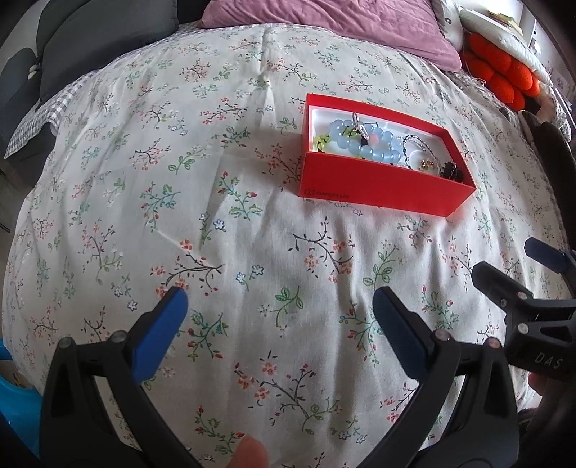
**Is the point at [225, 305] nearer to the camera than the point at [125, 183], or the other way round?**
the point at [225, 305]

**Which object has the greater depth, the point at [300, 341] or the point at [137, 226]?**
the point at [137, 226]

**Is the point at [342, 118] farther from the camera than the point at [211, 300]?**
yes

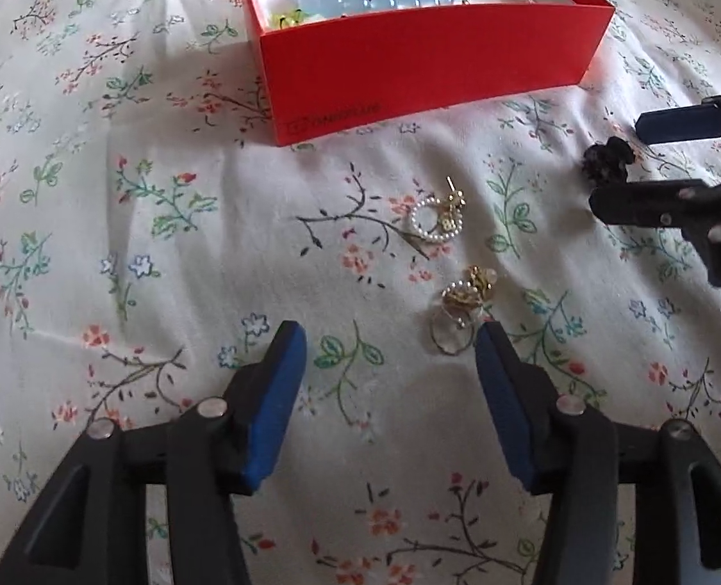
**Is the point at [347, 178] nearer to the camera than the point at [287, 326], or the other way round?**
the point at [287, 326]

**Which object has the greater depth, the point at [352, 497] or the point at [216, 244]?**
the point at [216, 244]

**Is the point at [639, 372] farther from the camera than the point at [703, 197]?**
yes

